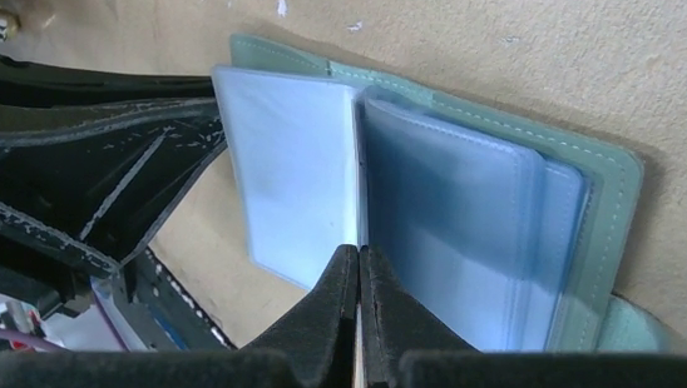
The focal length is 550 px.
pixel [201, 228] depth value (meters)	0.320
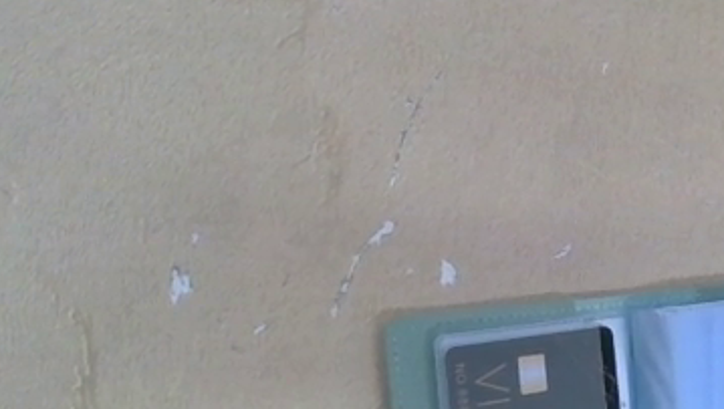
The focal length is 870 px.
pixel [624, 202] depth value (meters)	0.261
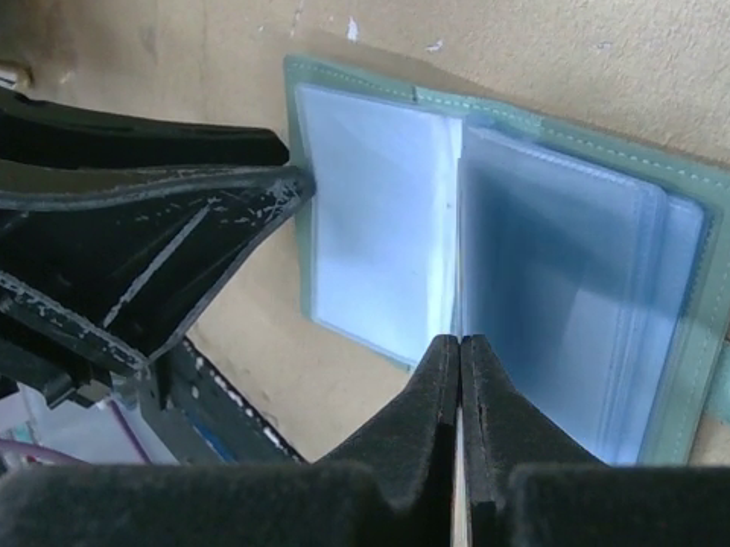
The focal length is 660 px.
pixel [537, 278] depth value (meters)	0.179
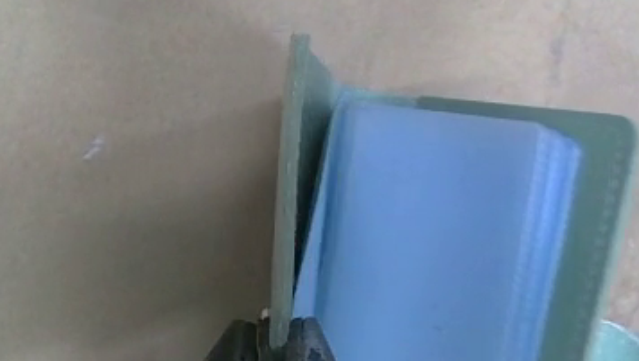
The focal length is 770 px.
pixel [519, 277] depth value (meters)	0.147
